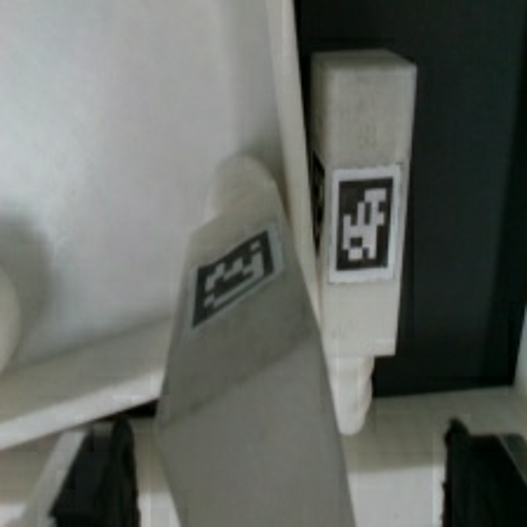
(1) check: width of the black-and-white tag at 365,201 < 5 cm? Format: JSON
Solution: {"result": true}
